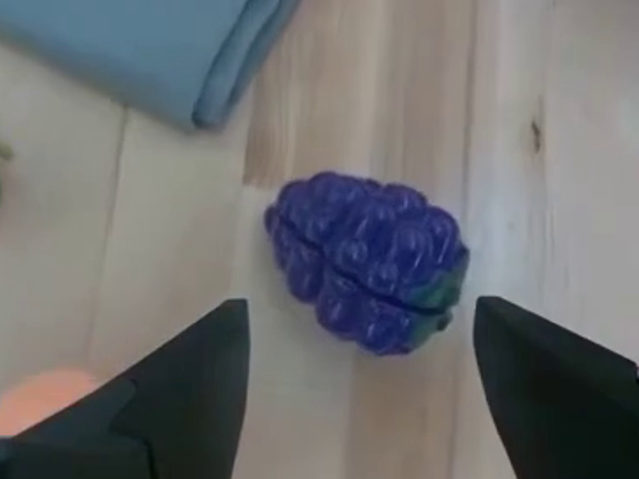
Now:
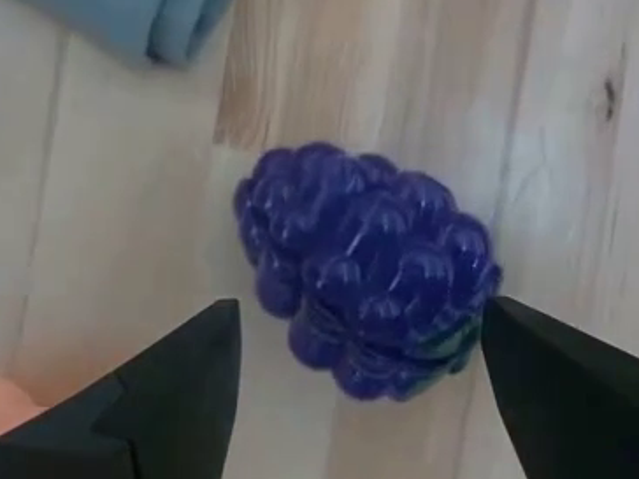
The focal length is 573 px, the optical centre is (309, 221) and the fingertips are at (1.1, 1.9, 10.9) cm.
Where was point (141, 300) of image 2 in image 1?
[188, 307]
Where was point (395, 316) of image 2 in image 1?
[394, 276]
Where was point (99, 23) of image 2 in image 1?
[155, 99]
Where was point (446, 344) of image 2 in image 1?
[433, 296]
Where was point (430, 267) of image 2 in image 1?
[416, 239]
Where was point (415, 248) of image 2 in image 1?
[404, 227]
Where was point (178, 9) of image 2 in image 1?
[216, 86]
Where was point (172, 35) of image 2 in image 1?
[211, 105]
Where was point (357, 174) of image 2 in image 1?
[357, 186]
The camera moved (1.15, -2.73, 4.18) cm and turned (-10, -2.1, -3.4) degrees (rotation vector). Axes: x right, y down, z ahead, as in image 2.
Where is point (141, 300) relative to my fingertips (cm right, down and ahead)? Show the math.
Same point in image 1: (188, 307)
Lens distortion: small
Without the rotation = (188, 307) rotated by (10, 2.1, 3.4) degrees = (209, 200)
Disparity in y = 200 - 300 = -100 px
Pixels from centre = 200 - 221 = -21 px
Depth = (focal length · move down - pixels from centre · move ahead) / disparity = (573 · (-2.73) - (-21) · 4.18) / (-100) = (-1564.29 - (-87.78)) / (-100) = -1476.51 / (-100) = 14.8 cm
Right of the camera = (x - centre x) · depth / focal length = (141 - 309) · 14.8 / 573 = -4.3 cm
Down from the camera = (y - centre y) · depth / focal length = (300 - 221) · 14.8 / 573 = 2.0 cm
From the fingertips = (right, down, depth) - fingertips = (-4.3, 2.0, 14.8) - (1.1, 1.9, 10.9) = (-5.4, 0.1, 3.9) cm
Is that point where the fingertips would close? no
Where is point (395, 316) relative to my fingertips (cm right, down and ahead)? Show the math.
Same point in image 1: (394, 276)
Lens distortion: small
Without the rotation = (394, 276) rotated by (10, 2.1, 3.4) degrees = (415, 181)
Disparity in y = 181 - 316 = -135 px
Pixels from centre = 181 - 221 = -40 px
Depth = (focal length · move down - pixels from centre · move ahead) / disparity = (573 · (-2.73) - (-40) · 4.18) / (-135) = (-1564.29 - (-167.2)) / (-135) = -1397.09 / (-135) = 10.3 cm
Right of the camera = (x - centre x) · depth / focal length = (395 - 309) · 10.3 / 573 = 1.5 cm
Down from the camera = (y - centre y) · depth / focal length = (316 - 221) · 10.3 / 573 = 1.7 cm
From the fingertips = (right, down, depth) - fingertips = (1.5, 1.7, 10.3) - (1.1, 1.9, 10.9) = (0.4, -0.2, -0.6) cm
Is that point where the fingertips would close? yes
